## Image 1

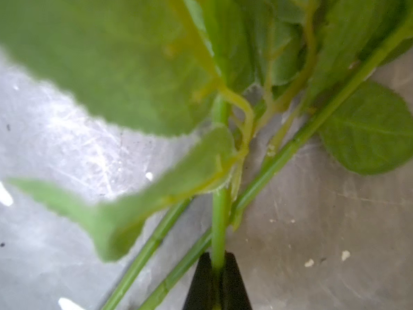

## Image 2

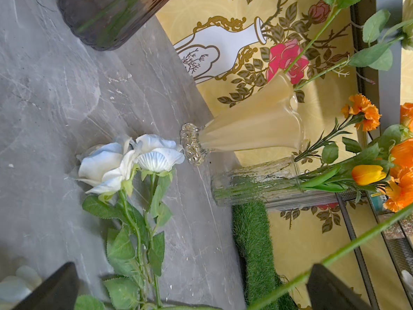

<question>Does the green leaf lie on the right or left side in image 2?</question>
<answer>left</answer>
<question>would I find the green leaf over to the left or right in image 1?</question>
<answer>right</answer>
